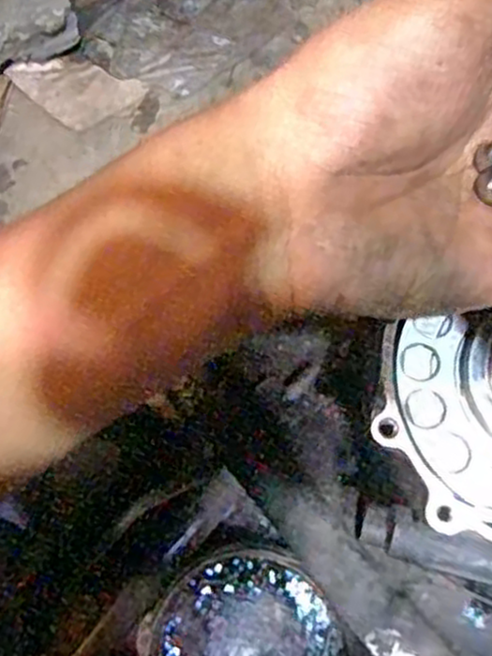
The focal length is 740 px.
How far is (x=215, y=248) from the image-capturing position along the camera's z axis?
0.184 m

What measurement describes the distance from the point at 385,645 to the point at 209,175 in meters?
0.242

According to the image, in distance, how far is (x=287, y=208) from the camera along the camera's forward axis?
182 mm

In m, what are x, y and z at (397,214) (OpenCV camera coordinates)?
(0.038, -0.030, 0.190)

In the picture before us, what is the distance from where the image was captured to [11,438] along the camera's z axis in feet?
0.634

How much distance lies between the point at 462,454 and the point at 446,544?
1.23 inches

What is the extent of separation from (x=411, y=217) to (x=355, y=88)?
3.8cm

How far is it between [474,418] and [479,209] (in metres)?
0.097

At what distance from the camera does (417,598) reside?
36.2 cm

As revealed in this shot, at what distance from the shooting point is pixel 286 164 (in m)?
0.179

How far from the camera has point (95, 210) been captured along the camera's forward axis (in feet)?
0.608

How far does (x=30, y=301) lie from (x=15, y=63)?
69.8 cm

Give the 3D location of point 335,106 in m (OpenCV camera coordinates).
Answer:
(0.021, -0.053, 0.174)

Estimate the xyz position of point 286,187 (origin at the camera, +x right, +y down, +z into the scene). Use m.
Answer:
(0.010, -0.035, 0.181)

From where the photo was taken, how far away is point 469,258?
201 millimetres

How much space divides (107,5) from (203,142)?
747 mm

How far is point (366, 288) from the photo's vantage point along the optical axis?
0.630 ft

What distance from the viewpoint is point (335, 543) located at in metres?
0.352
